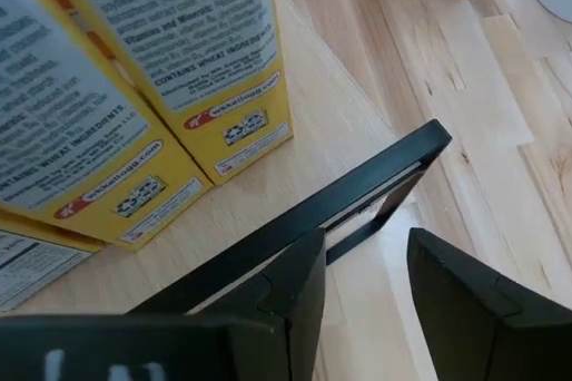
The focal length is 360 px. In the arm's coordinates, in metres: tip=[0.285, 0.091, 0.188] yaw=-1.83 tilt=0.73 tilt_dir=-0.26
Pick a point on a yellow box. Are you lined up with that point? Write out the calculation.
Yellow box: pixel (82, 165)
Going straight down, the gripper lands at: (348, 295)
Error right in the image ≈ -0.074 m
Error up in the image ≈ 0.015 m
Image right, in the arm's axes = (cos(yaw), sin(yaw)) = (cos(-1.83), sin(-1.83)) = (-0.256, -0.967)
Image up, in the arm's axes = (-sin(yaw), cos(yaw)) = (0.967, -0.256)
Move = error right × image right + error up × image up = -0.074 × (-0.256, -0.967) + 0.015 × (0.967, -0.256) = (0.033, 0.068) m
Target = tip + move = (0.285, 0.091) + (0.033, 0.068) = (0.318, 0.159) m
Length of the move = √(0.033² + 0.068²) = 0.076 m
Lined up (within 0.02 m)? 0.076 ≥ 0.02, so no
